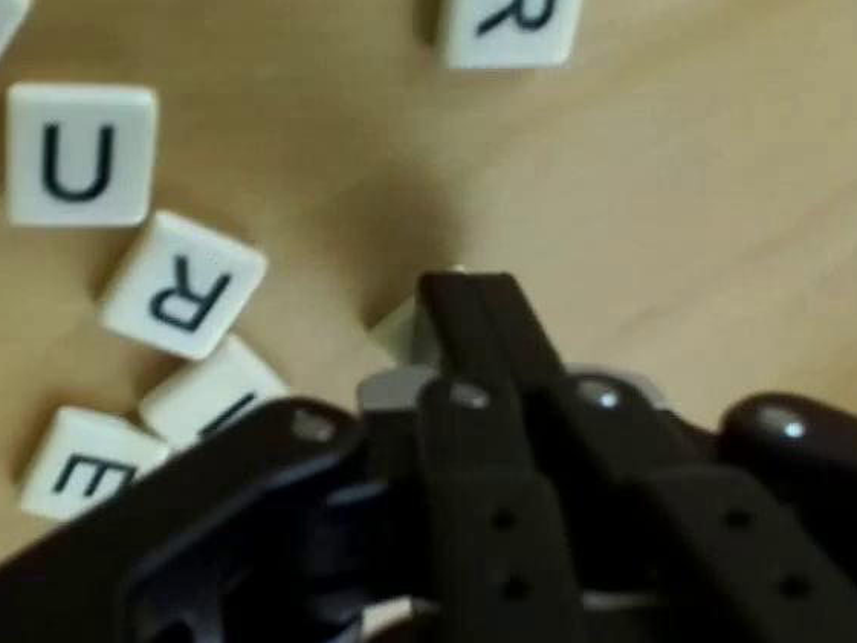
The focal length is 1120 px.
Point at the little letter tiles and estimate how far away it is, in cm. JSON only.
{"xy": [81, 159], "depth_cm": 14.1}
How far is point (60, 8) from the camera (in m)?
0.135
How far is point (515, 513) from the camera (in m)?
0.098
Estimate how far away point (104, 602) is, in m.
0.094
